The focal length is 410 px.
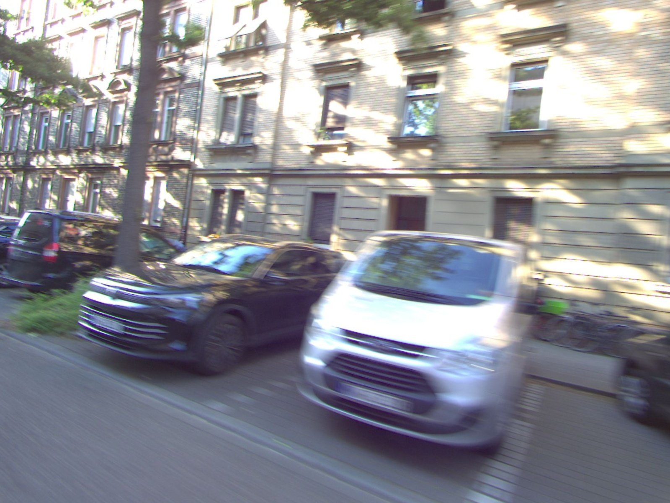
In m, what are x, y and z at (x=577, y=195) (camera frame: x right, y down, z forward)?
(5.84, -1.29, 9.78)

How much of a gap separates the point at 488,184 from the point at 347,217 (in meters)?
4.31

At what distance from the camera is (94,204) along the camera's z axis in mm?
20928

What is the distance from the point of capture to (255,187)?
1490 centimetres

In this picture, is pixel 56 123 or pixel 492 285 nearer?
pixel 492 285

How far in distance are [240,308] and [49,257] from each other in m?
4.77

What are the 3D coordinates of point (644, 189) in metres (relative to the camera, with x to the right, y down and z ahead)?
(6.91, -1.32, 9.01)

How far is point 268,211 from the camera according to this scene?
1467 cm

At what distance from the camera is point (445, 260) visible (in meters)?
5.22

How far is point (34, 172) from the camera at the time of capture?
930 inches

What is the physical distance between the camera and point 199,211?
1630 cm

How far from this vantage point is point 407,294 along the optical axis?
12.4 ft

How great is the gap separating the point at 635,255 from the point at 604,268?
2.16 ft

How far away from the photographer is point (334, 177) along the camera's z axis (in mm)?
13388

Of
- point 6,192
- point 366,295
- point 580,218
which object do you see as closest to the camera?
point 366,295

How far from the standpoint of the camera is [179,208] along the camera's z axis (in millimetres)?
16920

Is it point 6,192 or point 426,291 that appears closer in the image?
point 426,291

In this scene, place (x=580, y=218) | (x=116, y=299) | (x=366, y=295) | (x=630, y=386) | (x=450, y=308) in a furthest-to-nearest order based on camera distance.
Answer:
1. (x=580, y=218)
2. (x=630, y=386)
3. (x=116, y=299)
4. (x=366, y=295)
5. (x=450, y=308)

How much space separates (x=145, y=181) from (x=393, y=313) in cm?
549

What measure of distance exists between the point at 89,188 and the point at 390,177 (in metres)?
16.1

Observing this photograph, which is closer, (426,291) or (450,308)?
(450,308)

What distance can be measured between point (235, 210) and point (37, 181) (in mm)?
14842

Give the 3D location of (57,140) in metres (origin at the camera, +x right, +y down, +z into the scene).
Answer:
(-14.66, -5.66, 22.63)
